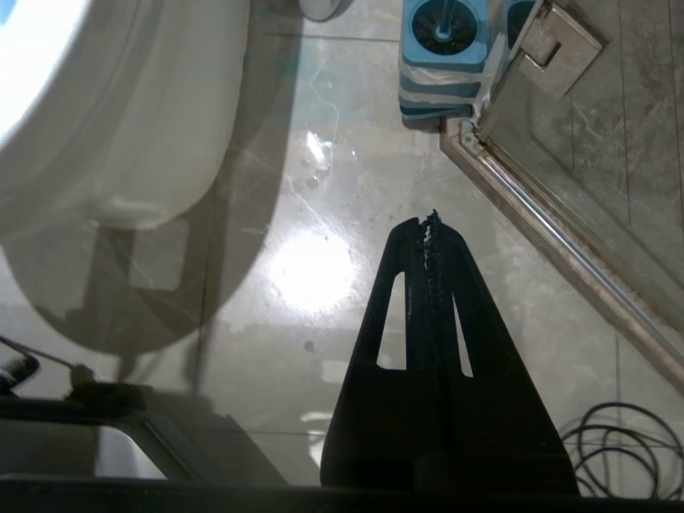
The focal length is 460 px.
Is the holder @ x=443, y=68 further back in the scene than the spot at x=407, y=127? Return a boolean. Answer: False
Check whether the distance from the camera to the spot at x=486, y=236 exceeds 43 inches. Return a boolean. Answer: False
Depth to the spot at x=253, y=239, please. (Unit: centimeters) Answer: Approx. 66.3 centimeters
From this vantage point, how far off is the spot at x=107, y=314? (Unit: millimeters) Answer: Approx. 658 millimeters
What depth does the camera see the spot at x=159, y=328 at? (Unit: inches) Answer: Approx. 25.5 inches
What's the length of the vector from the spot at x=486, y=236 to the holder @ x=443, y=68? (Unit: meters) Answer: Approx. 0.236 meters
